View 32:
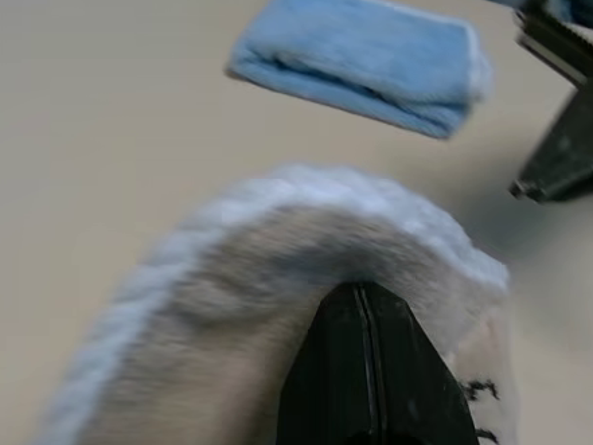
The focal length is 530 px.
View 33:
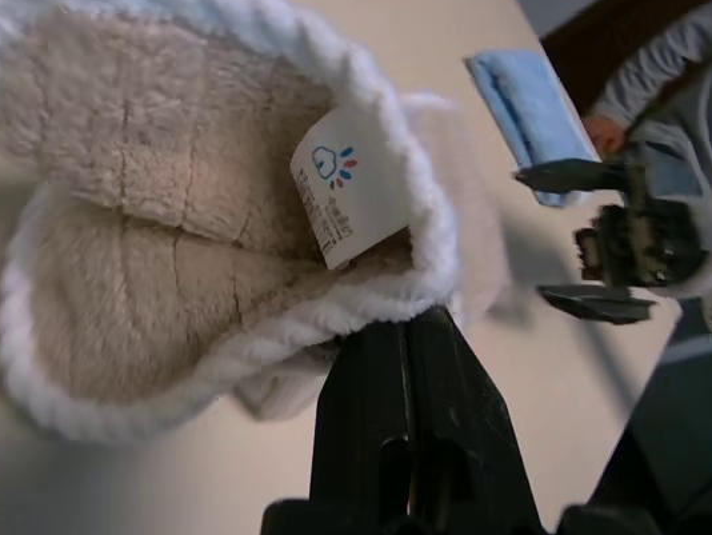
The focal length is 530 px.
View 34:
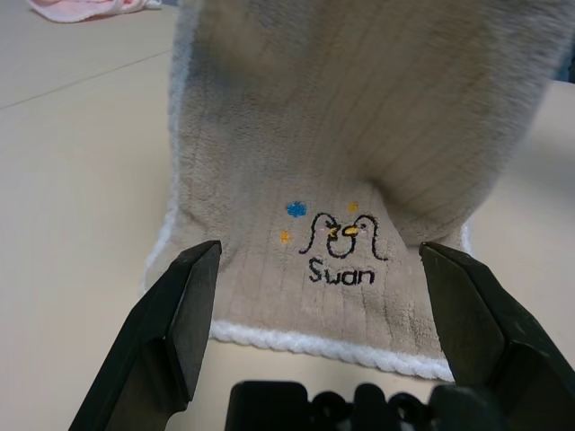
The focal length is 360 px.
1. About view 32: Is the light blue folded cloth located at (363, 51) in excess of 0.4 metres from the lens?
no
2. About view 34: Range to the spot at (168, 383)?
0.080 metres
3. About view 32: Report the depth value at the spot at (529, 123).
0.364 metres
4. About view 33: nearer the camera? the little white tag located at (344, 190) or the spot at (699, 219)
the little white tag located at (344, 190)
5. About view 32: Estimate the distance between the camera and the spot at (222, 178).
0.269 metres
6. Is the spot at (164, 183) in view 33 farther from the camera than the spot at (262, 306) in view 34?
no
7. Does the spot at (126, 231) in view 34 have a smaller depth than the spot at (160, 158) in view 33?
no
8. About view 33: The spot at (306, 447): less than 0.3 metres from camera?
yes
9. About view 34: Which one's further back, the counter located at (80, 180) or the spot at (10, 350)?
the counter located at (80, 180)
